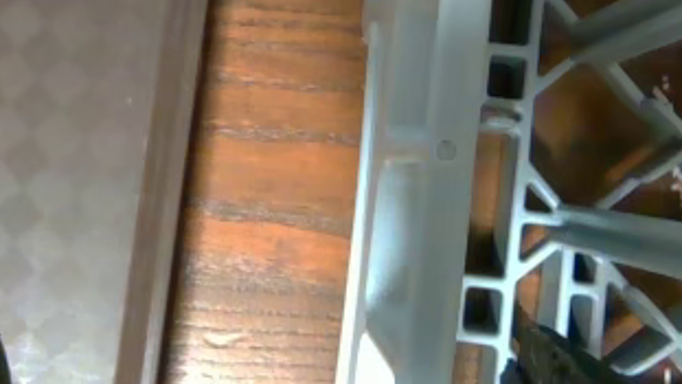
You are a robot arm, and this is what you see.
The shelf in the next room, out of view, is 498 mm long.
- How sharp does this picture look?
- It is somewhat soft and blurry, with little fine detail.
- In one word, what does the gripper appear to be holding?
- Nothing
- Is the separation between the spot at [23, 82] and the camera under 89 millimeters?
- No.
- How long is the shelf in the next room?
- 498 mm
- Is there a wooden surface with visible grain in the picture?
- Yes, there is.
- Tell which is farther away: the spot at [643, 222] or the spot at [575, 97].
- The spot at [575, 97] lies farther out.
